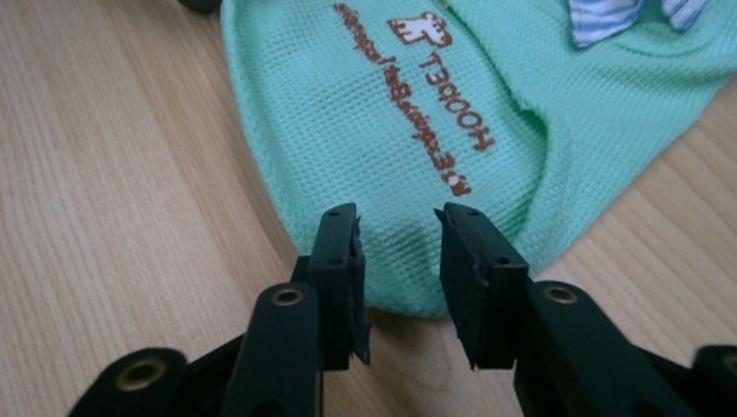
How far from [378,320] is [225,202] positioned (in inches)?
2.39

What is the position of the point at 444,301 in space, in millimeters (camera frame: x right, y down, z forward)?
(19, 24, 97)

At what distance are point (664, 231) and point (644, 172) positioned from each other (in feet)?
0.07

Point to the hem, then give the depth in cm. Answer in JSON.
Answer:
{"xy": [398, 297], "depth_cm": 9.4}

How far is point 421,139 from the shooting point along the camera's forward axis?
128 mm

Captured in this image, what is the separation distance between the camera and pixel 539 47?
5.68 inches

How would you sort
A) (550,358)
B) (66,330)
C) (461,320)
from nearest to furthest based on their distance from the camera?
1. (550,358)
2. (461,320)
3. (66,330)

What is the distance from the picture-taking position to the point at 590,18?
0.465ft

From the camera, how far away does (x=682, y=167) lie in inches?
5.50

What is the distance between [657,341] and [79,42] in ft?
0.73

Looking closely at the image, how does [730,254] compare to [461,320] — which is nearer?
[461,320]

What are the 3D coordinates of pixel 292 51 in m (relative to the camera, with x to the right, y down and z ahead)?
(-0.027, -0.058, 0.138)

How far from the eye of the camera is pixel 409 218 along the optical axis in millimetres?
102

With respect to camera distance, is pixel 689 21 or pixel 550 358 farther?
pixel 689 21

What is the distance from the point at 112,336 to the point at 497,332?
100mm

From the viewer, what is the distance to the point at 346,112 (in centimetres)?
13.0

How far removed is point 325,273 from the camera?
2.65 inches

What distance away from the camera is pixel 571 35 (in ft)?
0.47
